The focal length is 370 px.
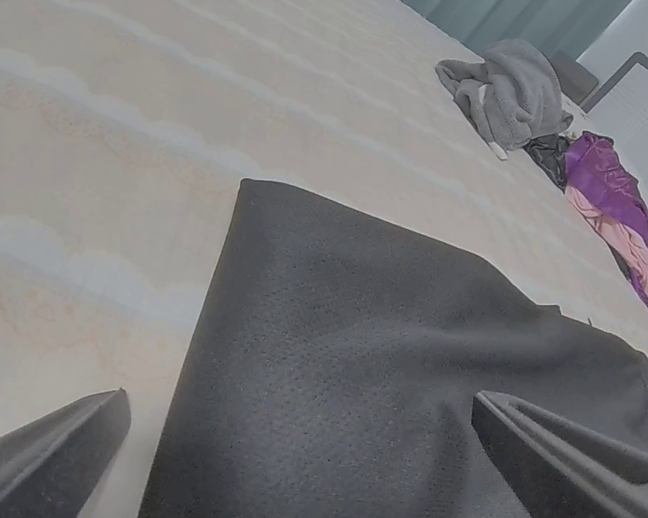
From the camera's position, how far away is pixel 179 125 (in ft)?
0.502

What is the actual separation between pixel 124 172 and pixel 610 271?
560mm

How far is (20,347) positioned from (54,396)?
1.6 centimetres

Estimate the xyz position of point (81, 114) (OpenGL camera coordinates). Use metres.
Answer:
(-0.098, 0.057, -0.125)

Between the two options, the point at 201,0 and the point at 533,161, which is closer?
the point at 201,0

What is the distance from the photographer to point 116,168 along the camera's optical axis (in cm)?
12.2

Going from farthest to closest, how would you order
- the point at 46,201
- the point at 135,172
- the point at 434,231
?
the point at 434,231, the point at 135,172, the point at 46,201

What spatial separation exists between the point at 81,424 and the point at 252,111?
0.555 ft

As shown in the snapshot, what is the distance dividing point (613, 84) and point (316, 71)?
1.546 m

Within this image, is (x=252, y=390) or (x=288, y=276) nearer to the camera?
(x=252, y=390)

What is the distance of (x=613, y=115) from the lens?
1.120 meters

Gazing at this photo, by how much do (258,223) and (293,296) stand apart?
0.031 meters

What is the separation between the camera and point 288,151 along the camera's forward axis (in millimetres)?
186

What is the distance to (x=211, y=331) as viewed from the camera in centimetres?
10.3

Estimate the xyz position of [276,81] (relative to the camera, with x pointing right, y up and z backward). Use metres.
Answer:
(-0.031, 0.116, -0.224)

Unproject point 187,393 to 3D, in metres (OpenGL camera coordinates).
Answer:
(-0.035, -0.035, -0.091)

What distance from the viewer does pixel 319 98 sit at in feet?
0.788

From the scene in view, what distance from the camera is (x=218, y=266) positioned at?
0.120 m

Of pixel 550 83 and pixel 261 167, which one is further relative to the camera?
pixel 550 83

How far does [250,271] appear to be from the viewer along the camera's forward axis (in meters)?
0.119

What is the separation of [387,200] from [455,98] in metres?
0.319

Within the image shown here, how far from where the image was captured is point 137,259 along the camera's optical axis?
4.30 inches

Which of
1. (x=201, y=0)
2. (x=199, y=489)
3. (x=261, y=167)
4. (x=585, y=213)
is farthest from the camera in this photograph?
(x=585, y=213)
